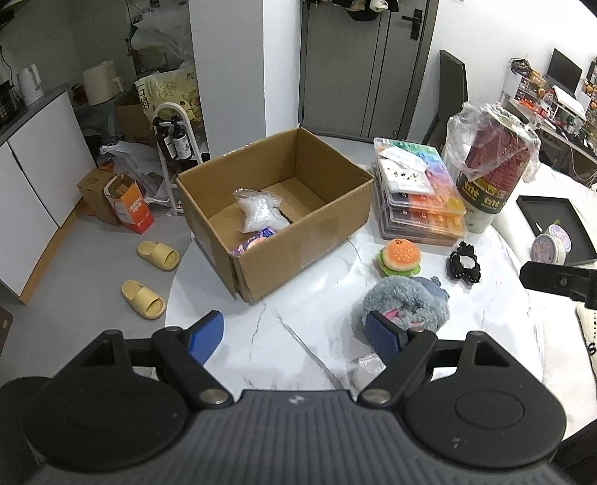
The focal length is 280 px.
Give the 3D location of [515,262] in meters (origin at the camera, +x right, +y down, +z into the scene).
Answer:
(0.389, 0.024, 0.376)

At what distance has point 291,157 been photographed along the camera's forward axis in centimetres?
42.4

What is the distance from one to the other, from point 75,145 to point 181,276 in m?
1.539

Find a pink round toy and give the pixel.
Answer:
[258,237]

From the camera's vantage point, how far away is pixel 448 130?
14.35 inches

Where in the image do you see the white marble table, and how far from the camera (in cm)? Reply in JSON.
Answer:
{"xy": [299, 328], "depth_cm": 30.8}

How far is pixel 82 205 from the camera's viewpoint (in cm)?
134.1

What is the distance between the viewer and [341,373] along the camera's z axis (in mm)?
276

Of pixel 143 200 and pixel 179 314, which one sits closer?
pixel 179 314

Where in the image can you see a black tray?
(569, 222)

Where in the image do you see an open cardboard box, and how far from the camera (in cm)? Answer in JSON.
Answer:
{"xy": [310, 231], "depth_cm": 29.5}

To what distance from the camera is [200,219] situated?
11.19 inches

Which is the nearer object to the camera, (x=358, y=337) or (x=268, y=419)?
(x=268, y=419)

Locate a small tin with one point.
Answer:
[550, 246]

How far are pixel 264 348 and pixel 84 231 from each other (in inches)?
61.40

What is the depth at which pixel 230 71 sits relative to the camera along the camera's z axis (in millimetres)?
764

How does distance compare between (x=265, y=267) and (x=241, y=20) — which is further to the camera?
(x=241, y=20)

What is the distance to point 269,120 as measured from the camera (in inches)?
38.69

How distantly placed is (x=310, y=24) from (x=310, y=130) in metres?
0.786

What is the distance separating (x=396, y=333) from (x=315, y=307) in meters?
0.222

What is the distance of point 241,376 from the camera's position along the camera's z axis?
0.887 ft

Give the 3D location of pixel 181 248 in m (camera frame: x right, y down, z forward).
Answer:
(-0.532, -0.005, 1.211)
